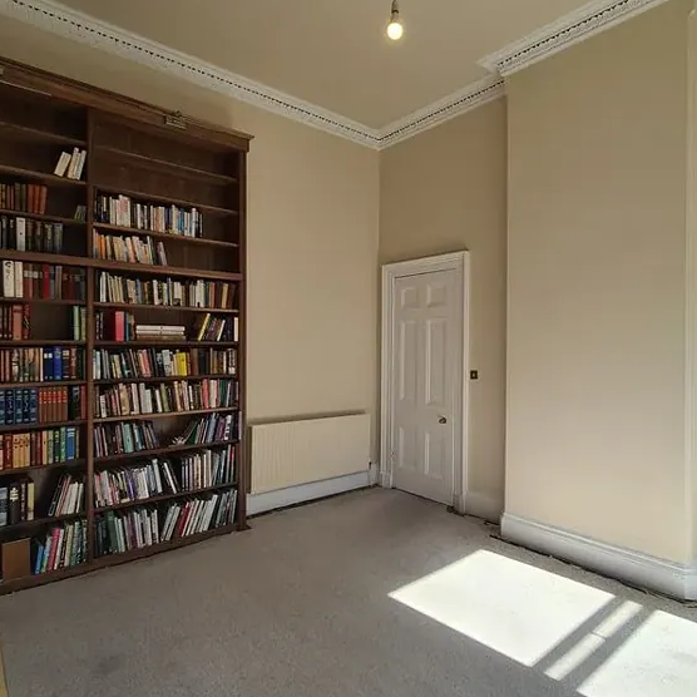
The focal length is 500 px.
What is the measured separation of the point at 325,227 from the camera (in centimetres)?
462

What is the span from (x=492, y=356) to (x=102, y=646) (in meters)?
3.05

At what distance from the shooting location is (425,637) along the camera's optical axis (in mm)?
2391

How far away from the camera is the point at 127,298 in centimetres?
335

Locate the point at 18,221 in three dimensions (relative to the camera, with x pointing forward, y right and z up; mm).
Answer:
(2984, -1869, 723)

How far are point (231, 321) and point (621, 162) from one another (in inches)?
111

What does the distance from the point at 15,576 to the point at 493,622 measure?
8.60ft

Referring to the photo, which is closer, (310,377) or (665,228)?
(665,228)

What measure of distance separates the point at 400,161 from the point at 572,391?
9.16 ft

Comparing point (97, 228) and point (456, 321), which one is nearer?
point (97, 228)

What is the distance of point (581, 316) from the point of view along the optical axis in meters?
3.18

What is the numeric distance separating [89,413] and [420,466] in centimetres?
272

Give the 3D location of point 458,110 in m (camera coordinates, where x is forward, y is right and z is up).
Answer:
(4.22, 0.93, 2.01)

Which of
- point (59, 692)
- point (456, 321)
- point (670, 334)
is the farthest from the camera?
point (456, 321)

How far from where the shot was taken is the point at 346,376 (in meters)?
4.78

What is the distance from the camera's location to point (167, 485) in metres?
3.48

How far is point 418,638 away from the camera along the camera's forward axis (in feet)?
7.81

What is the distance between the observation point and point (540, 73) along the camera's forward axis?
340 centimetres

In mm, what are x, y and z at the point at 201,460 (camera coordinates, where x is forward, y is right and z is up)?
(3619, -1028, -789)

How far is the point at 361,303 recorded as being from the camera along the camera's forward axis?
4883mm

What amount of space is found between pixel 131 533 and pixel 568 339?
3.10 meters

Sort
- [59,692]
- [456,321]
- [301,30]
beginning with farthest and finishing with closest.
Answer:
1. [456,321]
2. [301,30]
3. [59,692]

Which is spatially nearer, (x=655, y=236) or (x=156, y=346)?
(x=655, y=236)
